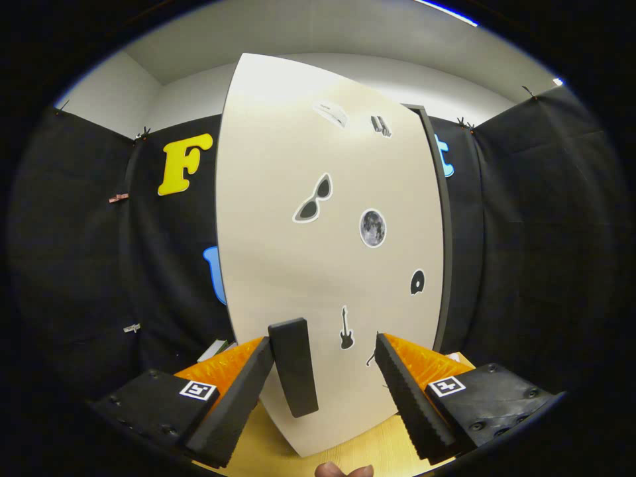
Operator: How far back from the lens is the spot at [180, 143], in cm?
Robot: The spot at [180, 143] sits about 72.7 centimeters away.
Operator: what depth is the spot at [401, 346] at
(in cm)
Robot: It's about 11.5 centimeters away.
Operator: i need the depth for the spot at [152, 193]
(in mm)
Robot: It's 713 millimeters away.
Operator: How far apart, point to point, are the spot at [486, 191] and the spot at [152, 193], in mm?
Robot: Close to 1704 millimeters.
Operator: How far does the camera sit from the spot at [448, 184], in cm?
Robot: That's 97.3 centimeters.
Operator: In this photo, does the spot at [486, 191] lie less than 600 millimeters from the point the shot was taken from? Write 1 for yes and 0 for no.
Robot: 0
